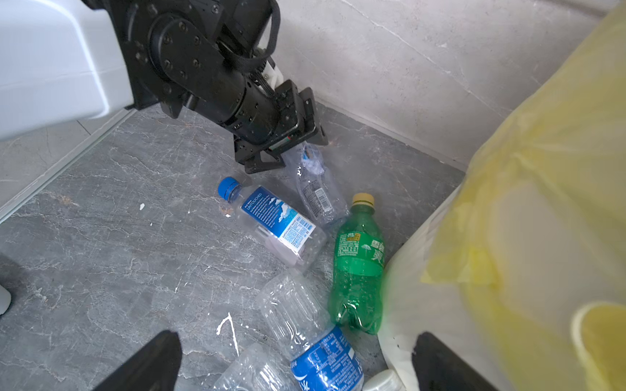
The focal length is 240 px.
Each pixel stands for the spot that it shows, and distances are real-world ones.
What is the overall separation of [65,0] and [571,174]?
0.213 meters

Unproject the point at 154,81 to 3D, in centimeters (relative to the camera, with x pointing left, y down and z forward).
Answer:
(10.2, -6.8, 15.2)

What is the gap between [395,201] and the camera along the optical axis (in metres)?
0.392

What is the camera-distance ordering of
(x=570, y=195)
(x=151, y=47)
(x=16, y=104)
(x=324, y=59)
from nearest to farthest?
(x=570, y=195) < (x=16, y=104) < (x=151, y=47) < (x=324, y=59)

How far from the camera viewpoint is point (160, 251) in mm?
322

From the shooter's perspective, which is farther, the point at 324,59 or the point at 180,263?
the point at 324,59

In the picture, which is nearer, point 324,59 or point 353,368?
point 353,368

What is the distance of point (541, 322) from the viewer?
0.092 m

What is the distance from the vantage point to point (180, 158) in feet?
1.290

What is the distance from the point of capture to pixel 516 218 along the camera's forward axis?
0.105m

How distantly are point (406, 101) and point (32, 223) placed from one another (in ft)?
1.957

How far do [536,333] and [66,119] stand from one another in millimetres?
228

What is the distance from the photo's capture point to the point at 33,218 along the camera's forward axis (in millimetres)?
325

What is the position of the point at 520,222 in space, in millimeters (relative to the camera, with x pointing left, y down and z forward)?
(-82, 10, 102)

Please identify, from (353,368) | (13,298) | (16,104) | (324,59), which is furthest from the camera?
(324,59)

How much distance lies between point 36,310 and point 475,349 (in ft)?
1.484

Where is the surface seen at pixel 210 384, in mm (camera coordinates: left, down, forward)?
(114, 199, 260)

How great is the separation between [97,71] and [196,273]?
0.824 ft

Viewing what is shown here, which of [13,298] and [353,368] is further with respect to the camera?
[13,298]

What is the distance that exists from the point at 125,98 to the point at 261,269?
23.9 centimetres

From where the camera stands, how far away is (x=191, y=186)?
372 mm

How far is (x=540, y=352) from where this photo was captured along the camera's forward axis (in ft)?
0.296

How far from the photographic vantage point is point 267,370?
23.4 centimetres
